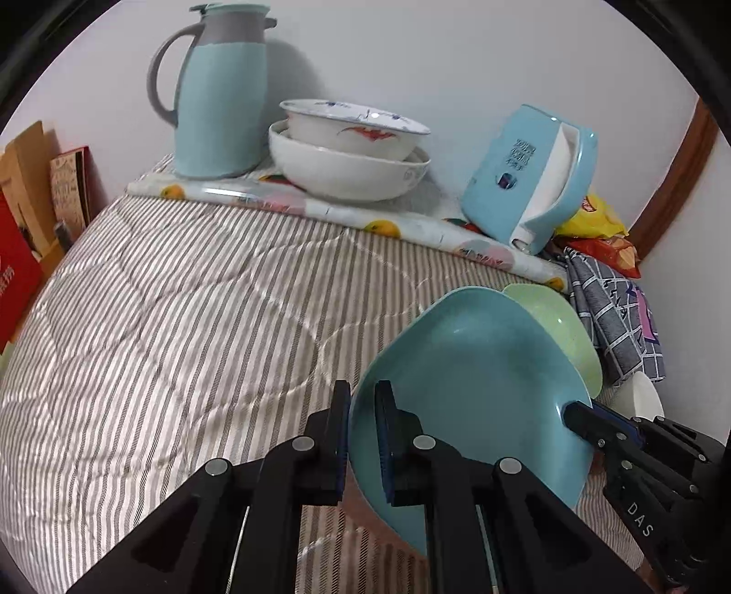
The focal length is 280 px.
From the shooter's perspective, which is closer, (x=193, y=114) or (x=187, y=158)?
(x=193, y=114)

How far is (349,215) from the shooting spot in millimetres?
274

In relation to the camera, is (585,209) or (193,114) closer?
(193,114)

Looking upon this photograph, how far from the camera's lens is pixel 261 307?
21.1 cm

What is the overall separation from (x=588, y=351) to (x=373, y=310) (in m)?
0.255

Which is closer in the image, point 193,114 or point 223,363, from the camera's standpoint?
point 223,363

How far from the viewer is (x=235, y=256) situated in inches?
9.20

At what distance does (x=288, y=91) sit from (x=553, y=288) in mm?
478

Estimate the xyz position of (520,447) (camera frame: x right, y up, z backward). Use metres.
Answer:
(0.097, -0.078, -0.137)

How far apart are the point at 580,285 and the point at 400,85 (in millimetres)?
375

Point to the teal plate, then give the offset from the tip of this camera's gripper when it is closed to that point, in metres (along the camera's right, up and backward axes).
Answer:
[471,384], offset (0.063, -0.003, -0.018)

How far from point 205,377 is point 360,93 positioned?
1.349 ft

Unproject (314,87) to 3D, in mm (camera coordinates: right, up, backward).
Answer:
(-69, 339, -305)

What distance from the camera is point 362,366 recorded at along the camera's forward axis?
20.2cm

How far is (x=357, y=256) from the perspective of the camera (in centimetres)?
26.7

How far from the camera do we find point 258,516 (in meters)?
0.048

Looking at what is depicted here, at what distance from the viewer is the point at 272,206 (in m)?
0.264

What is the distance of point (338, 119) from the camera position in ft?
0.688
